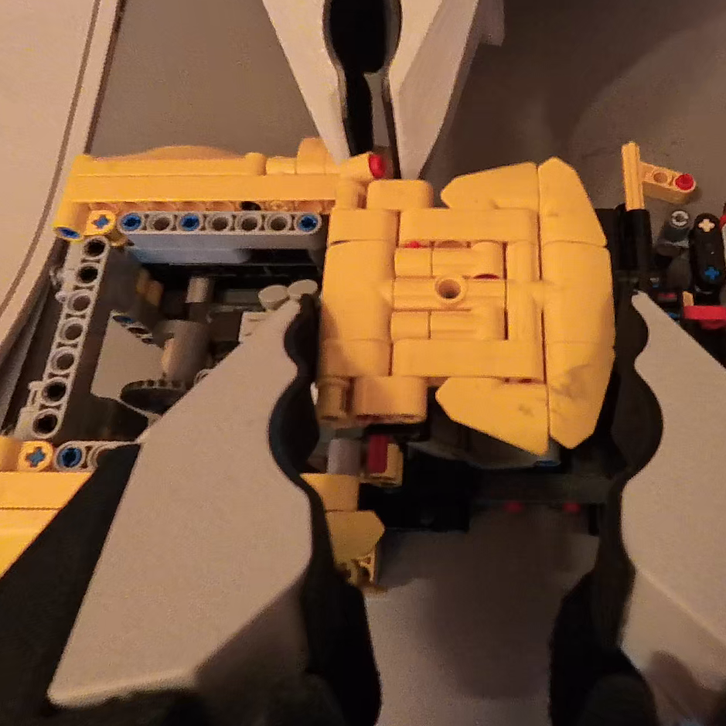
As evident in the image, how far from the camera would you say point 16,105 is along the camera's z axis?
0.268 meters

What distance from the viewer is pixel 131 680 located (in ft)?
0.219

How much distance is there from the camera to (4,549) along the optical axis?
154 millimetres

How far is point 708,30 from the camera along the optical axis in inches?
8.71

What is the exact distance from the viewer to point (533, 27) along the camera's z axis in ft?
0.780

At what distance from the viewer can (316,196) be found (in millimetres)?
168

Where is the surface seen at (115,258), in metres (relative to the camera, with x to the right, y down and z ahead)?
(-0.062, -0.028, 0.180)

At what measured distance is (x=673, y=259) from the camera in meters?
0.173

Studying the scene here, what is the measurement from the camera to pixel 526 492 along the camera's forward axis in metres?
0.153

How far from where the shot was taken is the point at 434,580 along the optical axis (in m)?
0.172
